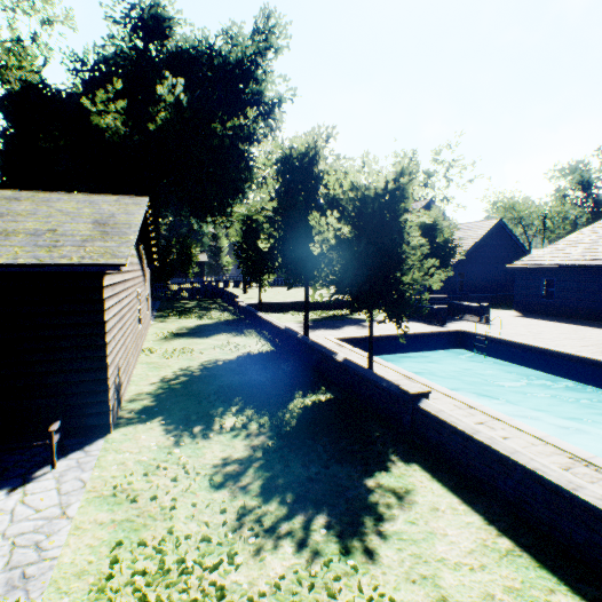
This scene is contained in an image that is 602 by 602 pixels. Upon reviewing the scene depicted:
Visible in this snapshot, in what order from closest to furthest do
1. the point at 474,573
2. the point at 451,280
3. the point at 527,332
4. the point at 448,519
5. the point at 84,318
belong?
the point at 474,573, the point at 448,519, the point at 84,318, the point at 527,332, the point at 451,280

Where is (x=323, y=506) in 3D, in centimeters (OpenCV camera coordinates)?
(31, 296, 527)

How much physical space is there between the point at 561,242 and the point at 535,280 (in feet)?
10.6

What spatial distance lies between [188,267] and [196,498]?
49526mm

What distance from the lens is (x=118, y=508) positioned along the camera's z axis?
5124 millimetres

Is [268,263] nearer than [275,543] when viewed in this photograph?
No

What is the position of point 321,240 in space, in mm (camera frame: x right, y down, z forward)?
(536, -1666, 10209)

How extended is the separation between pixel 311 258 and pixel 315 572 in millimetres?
12206

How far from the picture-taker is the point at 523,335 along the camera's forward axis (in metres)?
18.3

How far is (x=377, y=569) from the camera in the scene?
4190mm

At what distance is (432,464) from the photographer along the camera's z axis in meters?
6.46

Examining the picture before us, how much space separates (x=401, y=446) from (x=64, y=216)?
894 cm

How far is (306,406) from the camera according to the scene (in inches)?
346

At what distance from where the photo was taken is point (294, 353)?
14.3 meters

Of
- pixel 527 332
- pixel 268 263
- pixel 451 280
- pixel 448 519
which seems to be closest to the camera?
pixel 448 519

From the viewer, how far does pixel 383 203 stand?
9916 millimetres

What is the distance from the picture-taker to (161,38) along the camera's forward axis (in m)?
42.0

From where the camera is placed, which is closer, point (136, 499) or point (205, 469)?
point (136, 499)

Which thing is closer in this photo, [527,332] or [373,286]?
[373,286]

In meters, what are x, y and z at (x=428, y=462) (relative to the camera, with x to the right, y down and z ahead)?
(2.22, 2.84, 6.49)

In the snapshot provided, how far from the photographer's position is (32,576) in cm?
397

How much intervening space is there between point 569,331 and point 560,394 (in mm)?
6217

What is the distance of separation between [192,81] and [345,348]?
42224 millimetres
